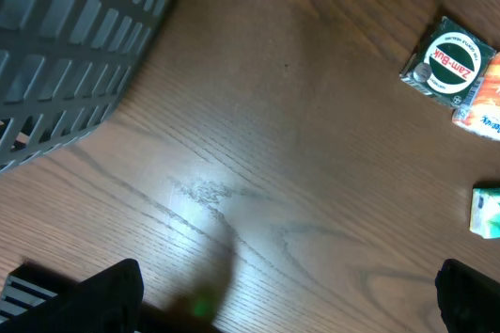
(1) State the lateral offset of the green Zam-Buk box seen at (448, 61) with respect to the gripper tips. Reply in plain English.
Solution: 0.154 metres right to line up with the green Zam-Buk box seen at (448, 61).
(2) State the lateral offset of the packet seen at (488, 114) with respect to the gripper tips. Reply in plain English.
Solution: 0.196 metres right to line up with the packet seen at (488, 114).
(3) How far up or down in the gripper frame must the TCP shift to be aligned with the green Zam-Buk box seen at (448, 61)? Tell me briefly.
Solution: Just 0.038 metres up.
